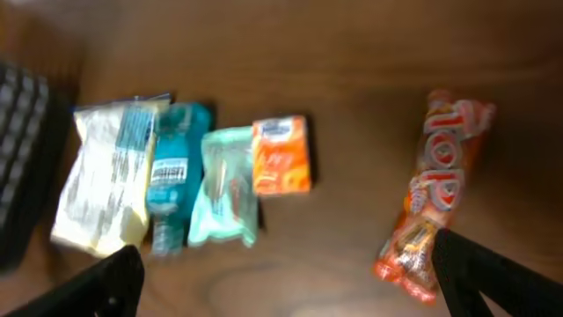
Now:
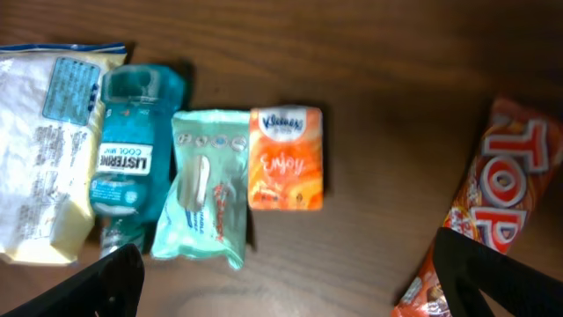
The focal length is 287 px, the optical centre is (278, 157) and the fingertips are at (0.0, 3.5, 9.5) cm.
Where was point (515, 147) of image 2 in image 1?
[449, 122]
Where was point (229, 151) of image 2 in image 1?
[240, 154]
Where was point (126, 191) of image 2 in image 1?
[170, 191]
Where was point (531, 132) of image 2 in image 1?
[460, 109]
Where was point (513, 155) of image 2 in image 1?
[448, 129]
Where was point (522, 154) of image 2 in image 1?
[455, 127]
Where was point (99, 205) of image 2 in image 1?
[152, 205]
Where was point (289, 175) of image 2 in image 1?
[283, 165]
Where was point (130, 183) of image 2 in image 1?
[173, 185]
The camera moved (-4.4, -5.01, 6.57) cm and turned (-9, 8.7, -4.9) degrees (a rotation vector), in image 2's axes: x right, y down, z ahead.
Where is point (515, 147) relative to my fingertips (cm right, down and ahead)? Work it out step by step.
Same point in image 1: (449, 122)
Lens distortion: small
With the camera's turn undone = (449, 122) rotated by (9, -8.7, 4.9) degrees = (402, 92)
Parallax in x = 402 - 515 = -113 px
Pixels from centre = 402 - 278 = 124 px
Depth = (focal length × move right - pixels from centre × move ahead) / parallax = (287 × (-4.4) - 124 × 6.57) / (-113) = (-1262.8 - 814.68) / (-113) = -2077.48 / (-113) = 18.4 cm
Right of the camera ≈ 15.4 cm
Down from the camera ≈ -0.6 cm
From the fingertips = (right, down, depth) - fingertips = (15.4, -0.6, 18.4) - (0.0, 3.5, 9.5) = (15.4, -4.1, 8.9) cm
If I closed now, would that point be between the fingertips? no
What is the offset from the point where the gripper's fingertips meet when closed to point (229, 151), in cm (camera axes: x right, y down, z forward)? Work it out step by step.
Same point in image 1: (240, 154)
Lens distortion: small
With the camera's turn undone = (240, 154) rotated by (9, -8.7, 4.9) degrees = (196, 102)
Parallax in y = 102 - 151 = -49 px
Pixels from centre = 102 - 157 = -55 px
Depth = (focal length × move down - pixels from centre × move ahead) / parallax = (287 × (-5.01) - (-55) × 6.57) / (-49) = (-1437.87 - (-361.35)) / (-49) = -1076.52 / (-49) = 22.0 cm
Right of the camera = (x - centre x) × depth / focal length = (229 - 278) × 22.0 / 287 = -3.8 cm
Down from the camera = (y - centre y) × depth / focal length = (151 - 157) × 22.0 / 287 = -0.5 cm
From the fingertips = (right, down, depth) - fingertips = (-3.8, -0.5, 22.0) - (0.0, 3.5, 9.5) = (-3.8, -4.0, 12.5) cm
If I closed now, would that point be between the fingertips? no
